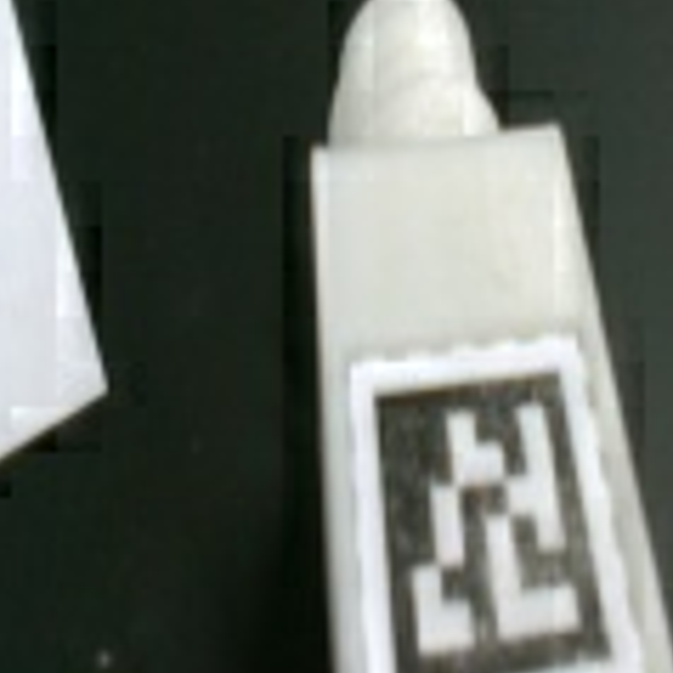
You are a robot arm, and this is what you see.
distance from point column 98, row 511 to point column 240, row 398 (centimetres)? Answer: 2.0 centimetres.
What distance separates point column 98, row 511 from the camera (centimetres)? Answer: 12.1 centimetres.
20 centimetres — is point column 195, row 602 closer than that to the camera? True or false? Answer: True.
